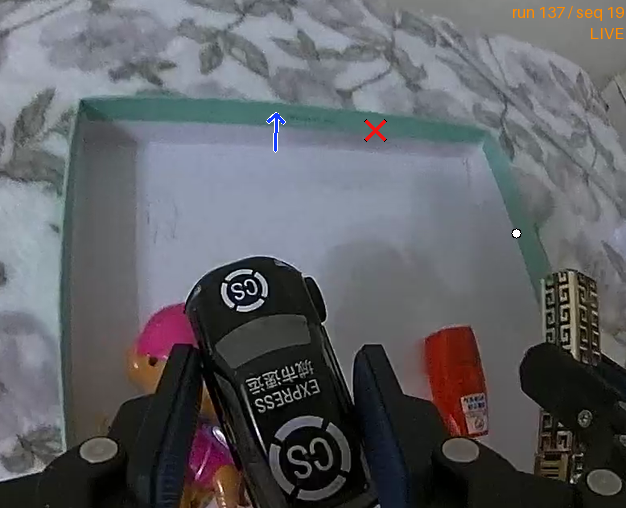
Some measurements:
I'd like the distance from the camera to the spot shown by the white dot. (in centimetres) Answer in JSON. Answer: {"estimate_cm": 26.5}
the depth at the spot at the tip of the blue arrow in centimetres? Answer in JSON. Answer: {"estimate_cm": 23.5}
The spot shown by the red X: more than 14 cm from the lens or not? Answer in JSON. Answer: {"estimate": true}
